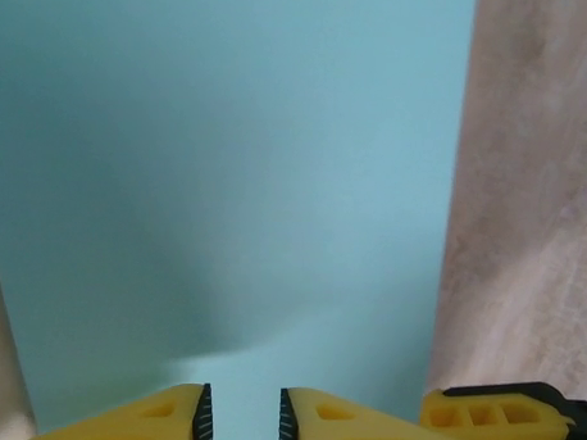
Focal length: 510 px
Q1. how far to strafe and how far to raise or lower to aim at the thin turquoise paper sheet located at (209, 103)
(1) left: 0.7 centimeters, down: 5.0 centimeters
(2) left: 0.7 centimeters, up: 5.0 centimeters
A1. (2)

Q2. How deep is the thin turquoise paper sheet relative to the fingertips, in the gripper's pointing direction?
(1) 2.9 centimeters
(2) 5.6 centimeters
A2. (1)

